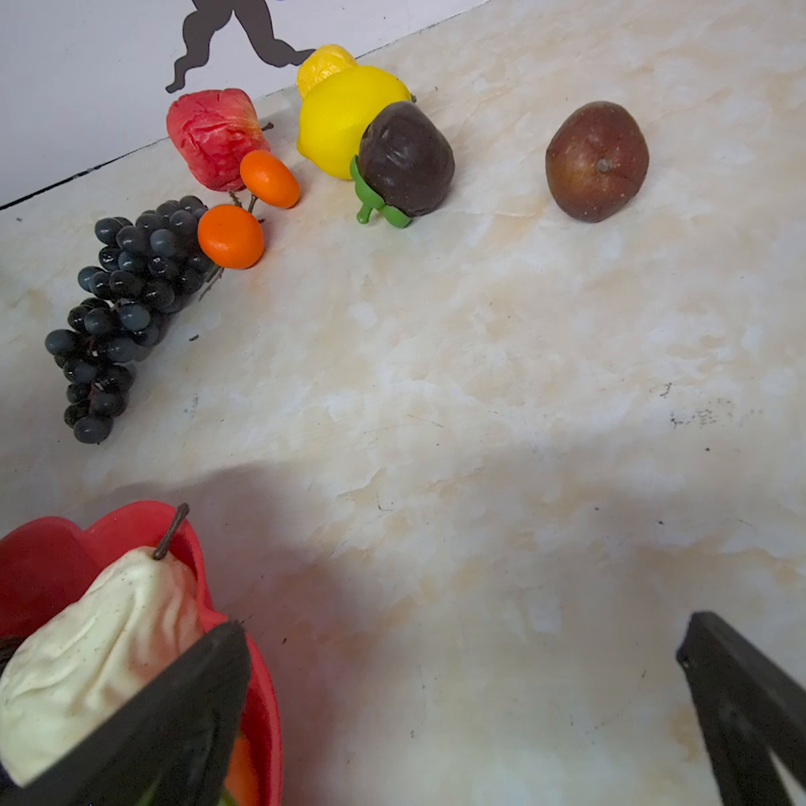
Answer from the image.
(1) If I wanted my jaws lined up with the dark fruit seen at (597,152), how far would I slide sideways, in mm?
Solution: That's 63mm right.
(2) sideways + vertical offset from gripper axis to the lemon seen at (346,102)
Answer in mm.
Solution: It's 84mm left and 112mm up in the gripper's frame.
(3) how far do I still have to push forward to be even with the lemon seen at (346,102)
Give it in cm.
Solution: Around 28.9cm to go.
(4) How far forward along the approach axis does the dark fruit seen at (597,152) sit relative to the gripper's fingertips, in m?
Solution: The dark fruit seen at (597,152) is 0.187m ahead.
